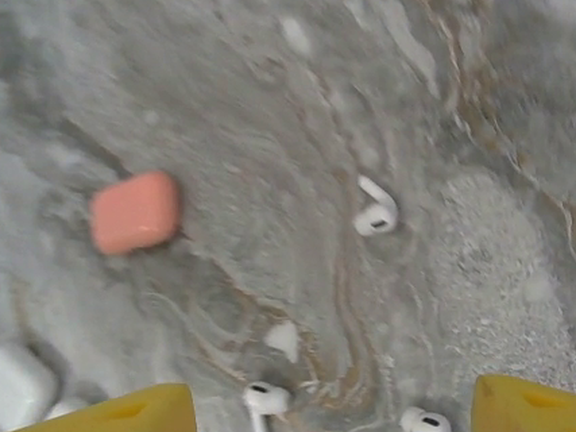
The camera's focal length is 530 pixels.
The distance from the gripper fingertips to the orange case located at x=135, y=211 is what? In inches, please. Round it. around 10 in
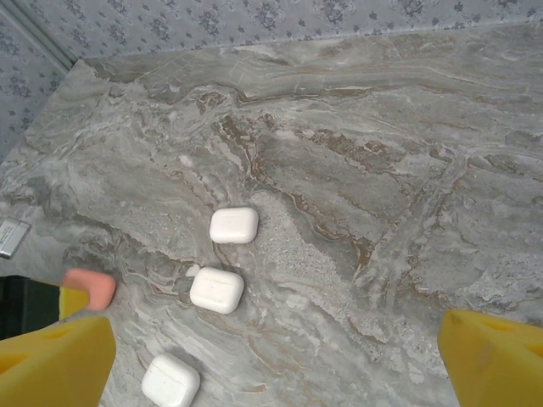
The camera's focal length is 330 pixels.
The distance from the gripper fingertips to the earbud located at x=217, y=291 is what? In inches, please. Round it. around 11 in
